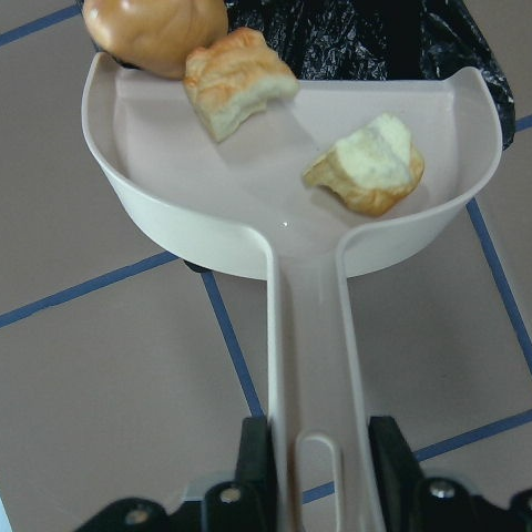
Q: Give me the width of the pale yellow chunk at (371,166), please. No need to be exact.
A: The true width of the pale yellow chunk at (371,166) is 5 cm.
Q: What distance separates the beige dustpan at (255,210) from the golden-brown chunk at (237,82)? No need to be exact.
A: The segment joining the beige dustpan at (255,210) and the golden-brown chunk at (237,82) has a length of 7 cm.
